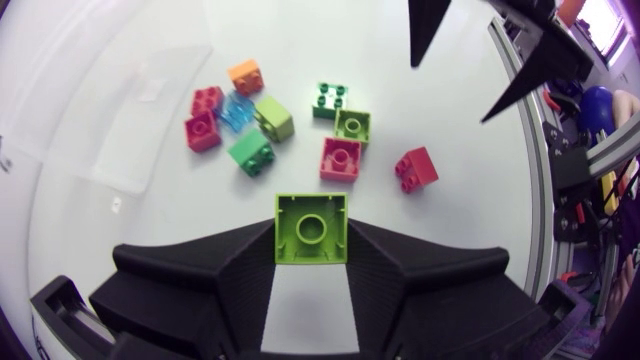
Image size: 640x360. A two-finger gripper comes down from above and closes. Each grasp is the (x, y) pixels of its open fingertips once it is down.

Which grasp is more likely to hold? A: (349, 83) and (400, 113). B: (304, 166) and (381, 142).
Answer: B

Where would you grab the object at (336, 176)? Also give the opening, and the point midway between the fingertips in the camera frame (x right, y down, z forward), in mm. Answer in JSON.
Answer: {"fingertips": [[319, 133], [378, 129]], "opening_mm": 58, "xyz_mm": [38, -30, 213]}

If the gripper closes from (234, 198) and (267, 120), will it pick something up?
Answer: No

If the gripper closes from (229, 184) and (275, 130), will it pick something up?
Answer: No

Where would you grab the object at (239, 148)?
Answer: [[218, 150], [297, 166]]

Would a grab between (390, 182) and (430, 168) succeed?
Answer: Yes

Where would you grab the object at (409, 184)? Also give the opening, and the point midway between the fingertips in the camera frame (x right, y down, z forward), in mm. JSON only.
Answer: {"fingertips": [[382, 186], [436, 166]], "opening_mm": 62, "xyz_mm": [92, 12, 193]}

